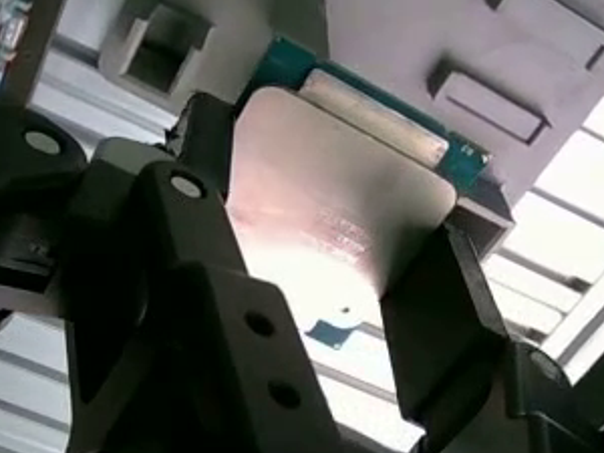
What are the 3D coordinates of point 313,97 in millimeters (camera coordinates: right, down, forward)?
(2, -22, 138)

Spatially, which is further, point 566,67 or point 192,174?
point 566,67

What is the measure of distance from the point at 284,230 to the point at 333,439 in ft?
0.26

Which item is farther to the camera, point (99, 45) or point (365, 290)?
point (99, 45)

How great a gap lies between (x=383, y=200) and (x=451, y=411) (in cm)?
4.5

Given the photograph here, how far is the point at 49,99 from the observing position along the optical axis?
0.39 meters

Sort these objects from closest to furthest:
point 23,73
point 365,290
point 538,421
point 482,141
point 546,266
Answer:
point 538,421, point 365,290, point 23,73, point 482,141, point 546,266

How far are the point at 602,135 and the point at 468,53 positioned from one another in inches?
3.42

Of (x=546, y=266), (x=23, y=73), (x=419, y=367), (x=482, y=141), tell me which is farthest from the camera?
(x=546, y=266)

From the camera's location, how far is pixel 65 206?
103 mm

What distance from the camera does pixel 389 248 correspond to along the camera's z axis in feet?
0.51

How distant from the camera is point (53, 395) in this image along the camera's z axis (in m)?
0.49

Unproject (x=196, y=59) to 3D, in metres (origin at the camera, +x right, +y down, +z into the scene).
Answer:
(-0.044, -0.070, 0.336)

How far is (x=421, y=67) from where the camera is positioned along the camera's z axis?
0.38 meters

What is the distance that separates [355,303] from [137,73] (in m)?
0.22

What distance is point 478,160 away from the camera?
0.477 feet

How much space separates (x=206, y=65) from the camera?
1.244ft

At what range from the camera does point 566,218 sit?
431mm

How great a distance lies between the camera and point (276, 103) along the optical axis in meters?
0.14

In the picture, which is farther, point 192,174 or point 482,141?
point 482,141

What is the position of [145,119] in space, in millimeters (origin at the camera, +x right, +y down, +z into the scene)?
(-78, -53, 399)
